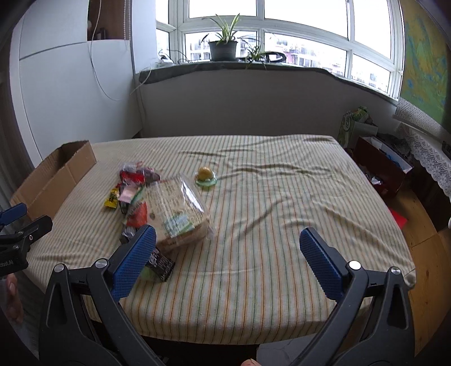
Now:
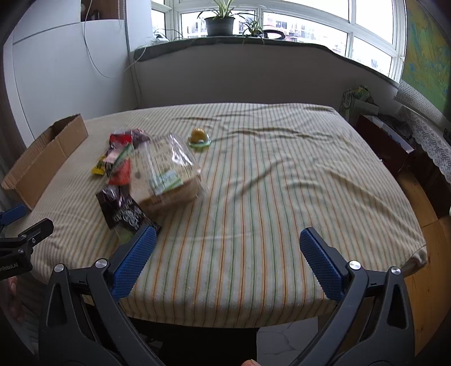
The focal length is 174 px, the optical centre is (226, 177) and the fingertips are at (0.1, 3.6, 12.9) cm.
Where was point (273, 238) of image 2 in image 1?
[271, 272]
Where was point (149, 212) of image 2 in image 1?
[165, 251]
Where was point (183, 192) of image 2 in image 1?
[195, 234]
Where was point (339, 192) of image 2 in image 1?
[333, 228]
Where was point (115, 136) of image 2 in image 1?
[127, 173]
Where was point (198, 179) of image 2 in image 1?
[207, 222]
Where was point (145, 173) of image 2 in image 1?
[159, 216]
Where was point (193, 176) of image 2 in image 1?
[203, 221]
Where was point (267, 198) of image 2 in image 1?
[267, 237]
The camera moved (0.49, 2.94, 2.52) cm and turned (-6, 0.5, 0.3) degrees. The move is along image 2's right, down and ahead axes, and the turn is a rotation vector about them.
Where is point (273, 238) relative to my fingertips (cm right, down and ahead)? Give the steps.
In image 1: (271, 272)
Lens distortion: too large to triangulate
Estimated depth: about 14.8 cm
Right of the camera: about 4.3 cm
Down from the camera: about 5.6 cm
From the fingertips = (right, down, depth) - fingertips = (4.3, 5.6, 14.8) - (0.1, 3.6, 12.9) = (4.2, 2.0, 1.9) cm
Between the fingers? no
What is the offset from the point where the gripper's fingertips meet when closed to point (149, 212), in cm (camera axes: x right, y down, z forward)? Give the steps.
In image 1: (165, 251)
Lens distortion: too large to triangulate
Estimated depth: about 15.1 cm
Right of the camera: about -7.3 cm
Down from the camera: about 3.3 cm
From the fingertips = (right, down, depth) - fingertips = (-7.3, 3.3, 15.1) - (0.1, 3.6, 12.9) = (-7.4, -0.3, 2.2) cm
Between the fingers? no
